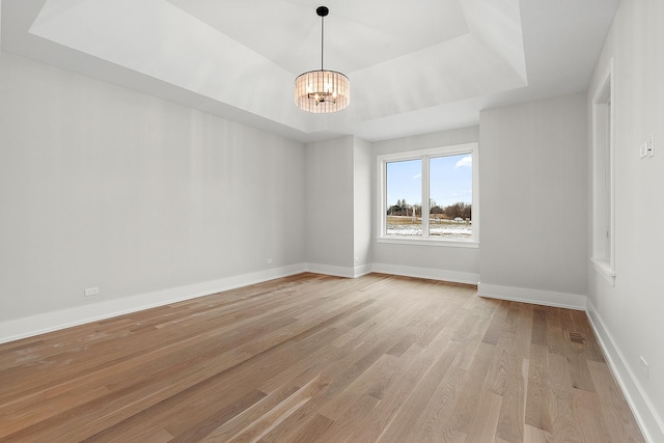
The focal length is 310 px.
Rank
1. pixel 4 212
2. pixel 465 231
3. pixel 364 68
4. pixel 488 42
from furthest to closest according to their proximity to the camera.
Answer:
pixel 465 231 → pixel 364 68 → pixel 488 42 → pixel 4 212

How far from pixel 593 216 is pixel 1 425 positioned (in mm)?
5312

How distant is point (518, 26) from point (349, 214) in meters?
4.00

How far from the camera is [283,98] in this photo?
5.23 m

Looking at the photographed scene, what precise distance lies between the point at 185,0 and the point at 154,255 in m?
3.08

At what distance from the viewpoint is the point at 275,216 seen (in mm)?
6125

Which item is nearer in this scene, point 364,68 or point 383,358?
point 383,358

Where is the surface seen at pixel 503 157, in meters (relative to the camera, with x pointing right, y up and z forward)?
(2.51, 0.94, 4.56)

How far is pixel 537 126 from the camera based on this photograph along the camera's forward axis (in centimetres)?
429

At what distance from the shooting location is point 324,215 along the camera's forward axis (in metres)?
6.56

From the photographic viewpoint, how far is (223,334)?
3.22m

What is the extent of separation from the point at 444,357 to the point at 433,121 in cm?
391

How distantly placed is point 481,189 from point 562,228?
1.15 metres

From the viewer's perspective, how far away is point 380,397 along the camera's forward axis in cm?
208

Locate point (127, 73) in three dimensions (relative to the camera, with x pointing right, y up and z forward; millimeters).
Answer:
(-2322, 1682, 3533)

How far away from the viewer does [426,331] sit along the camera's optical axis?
10.8 ft

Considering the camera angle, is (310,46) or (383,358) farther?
(310,46)

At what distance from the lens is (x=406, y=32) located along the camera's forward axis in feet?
12.7

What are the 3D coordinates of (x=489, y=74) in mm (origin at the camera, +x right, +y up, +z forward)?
(1995, 1870, 3957)

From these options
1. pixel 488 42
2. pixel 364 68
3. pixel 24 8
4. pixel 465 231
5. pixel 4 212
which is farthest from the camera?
pixel 465 231

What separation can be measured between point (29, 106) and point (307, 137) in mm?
4102

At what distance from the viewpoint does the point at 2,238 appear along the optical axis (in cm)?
306

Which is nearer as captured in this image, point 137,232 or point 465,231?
point 137,232
